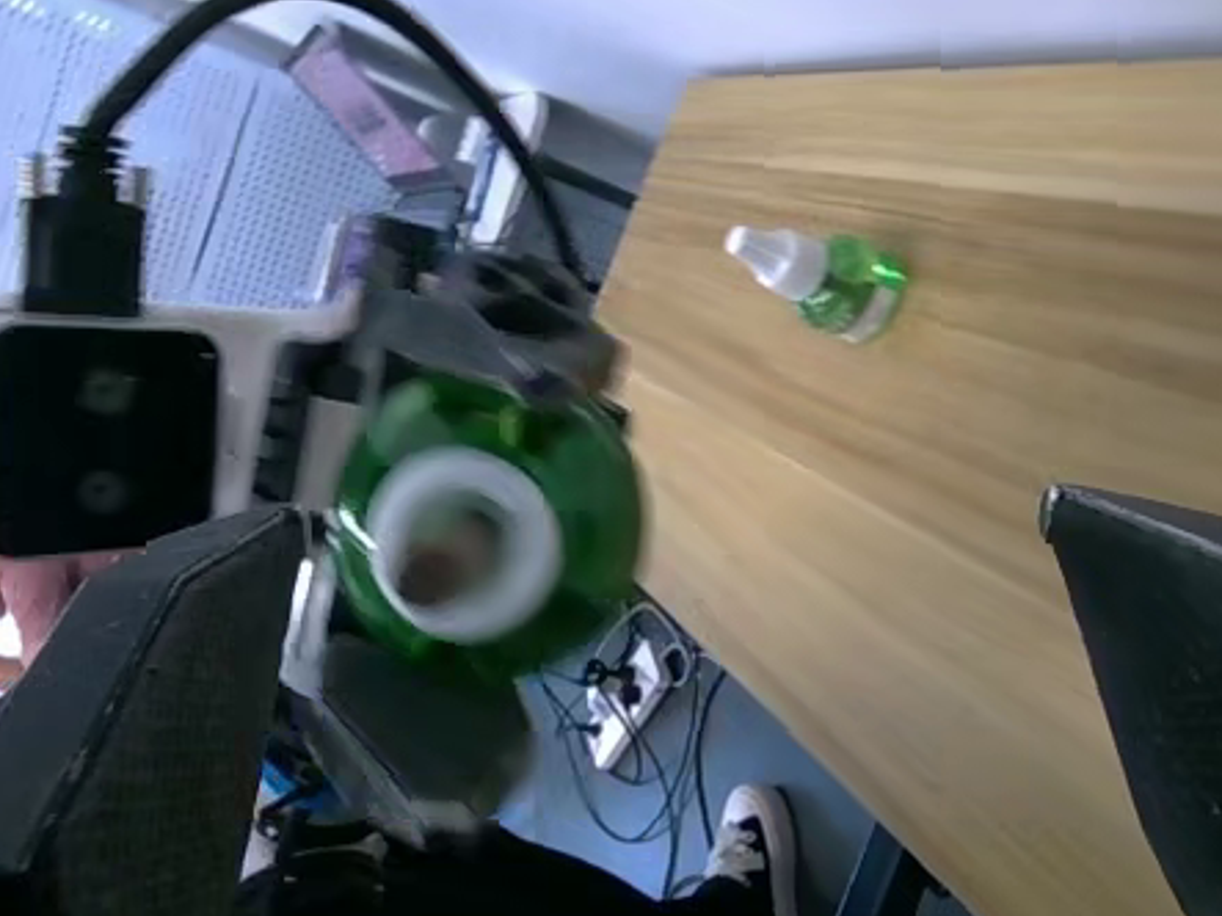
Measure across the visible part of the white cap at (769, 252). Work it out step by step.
True size ≈ 4.6 cm
Edges: (729, 232), (823, 279)
Apparent size = √((823 − 729)² + (279 − 232)²) = 105 px
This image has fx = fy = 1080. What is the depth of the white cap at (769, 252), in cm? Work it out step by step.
Depth = focal length × true size ÷ apparent size = 1080 × 4.6 ÷ 105 = 47.3 cm
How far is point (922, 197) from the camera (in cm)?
51.8
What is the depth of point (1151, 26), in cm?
40.3
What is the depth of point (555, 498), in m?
0.141
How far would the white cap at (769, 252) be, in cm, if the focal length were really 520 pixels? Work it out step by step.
Depth = focal length × true size ÷ apparent size = 520 × 4.6 ÷ 105 = 22.8 cm
